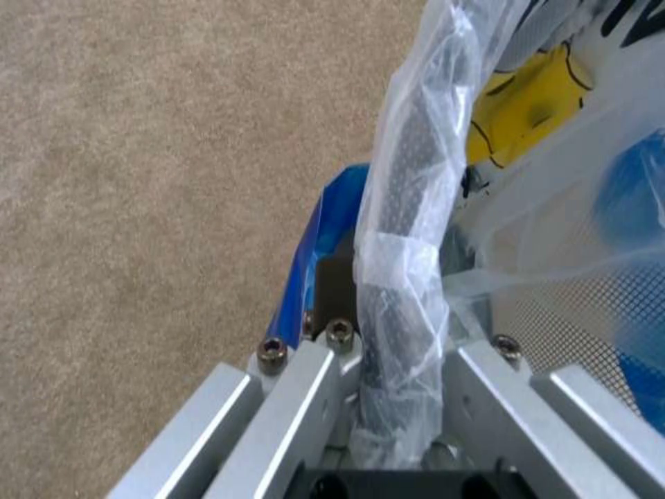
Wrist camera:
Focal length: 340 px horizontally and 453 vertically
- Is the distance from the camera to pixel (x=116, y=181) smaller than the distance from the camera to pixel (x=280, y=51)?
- yes
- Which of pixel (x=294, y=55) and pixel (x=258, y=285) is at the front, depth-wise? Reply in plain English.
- Pixel (x=258, y=285) is closer to the camera.
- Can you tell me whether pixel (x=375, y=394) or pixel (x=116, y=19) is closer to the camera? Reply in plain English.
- I'd say pixel (x=375, y=394).
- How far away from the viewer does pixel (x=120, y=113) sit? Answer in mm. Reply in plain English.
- It's 376 millimeters away.
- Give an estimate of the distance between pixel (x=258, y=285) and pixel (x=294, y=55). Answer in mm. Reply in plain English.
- They're about 240 millimeters apart.
